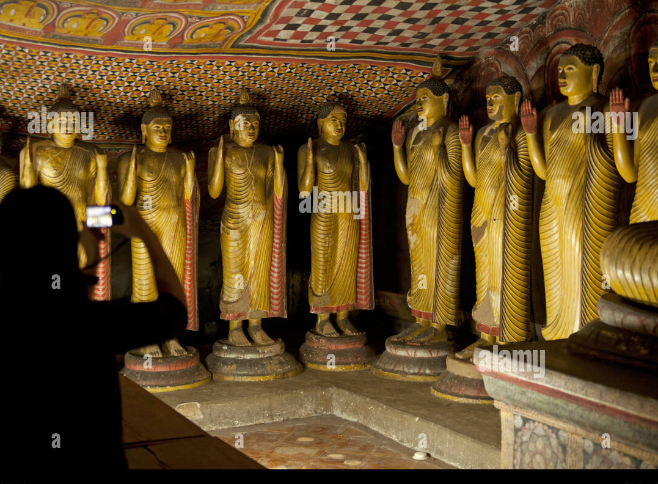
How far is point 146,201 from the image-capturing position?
5.46 m

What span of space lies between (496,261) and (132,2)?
2893 mm

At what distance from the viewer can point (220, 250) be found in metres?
7.48

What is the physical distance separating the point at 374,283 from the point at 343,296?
179 centimetres

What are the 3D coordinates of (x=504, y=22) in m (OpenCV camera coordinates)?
(1.32, -1.65, 5.59)

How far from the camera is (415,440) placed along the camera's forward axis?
469cm

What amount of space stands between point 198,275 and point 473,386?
11.0ft

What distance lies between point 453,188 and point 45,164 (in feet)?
9.55

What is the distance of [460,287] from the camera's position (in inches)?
233

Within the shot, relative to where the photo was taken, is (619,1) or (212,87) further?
(212,87)

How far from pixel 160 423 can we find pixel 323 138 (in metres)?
3.78

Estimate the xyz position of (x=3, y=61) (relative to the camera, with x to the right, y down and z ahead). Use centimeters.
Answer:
(-216, -120, 495)

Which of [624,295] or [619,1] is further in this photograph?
[619,1]

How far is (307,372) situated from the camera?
19.0ft

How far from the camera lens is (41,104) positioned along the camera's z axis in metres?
5.52

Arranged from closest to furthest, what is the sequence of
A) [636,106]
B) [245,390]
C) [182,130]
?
1. [636,106]
2. [245,390]
3. [182,130]

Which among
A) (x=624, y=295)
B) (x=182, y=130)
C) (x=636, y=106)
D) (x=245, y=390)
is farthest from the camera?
(x=182, y=130)

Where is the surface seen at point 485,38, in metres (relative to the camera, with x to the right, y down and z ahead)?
(1.22, -1.59, 5.81)

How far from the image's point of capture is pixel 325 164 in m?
5.77

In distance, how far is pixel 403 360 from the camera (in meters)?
5.51

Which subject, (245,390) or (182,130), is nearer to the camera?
(245,390)

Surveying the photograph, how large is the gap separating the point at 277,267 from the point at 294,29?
180 cm

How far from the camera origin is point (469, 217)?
6.30 m
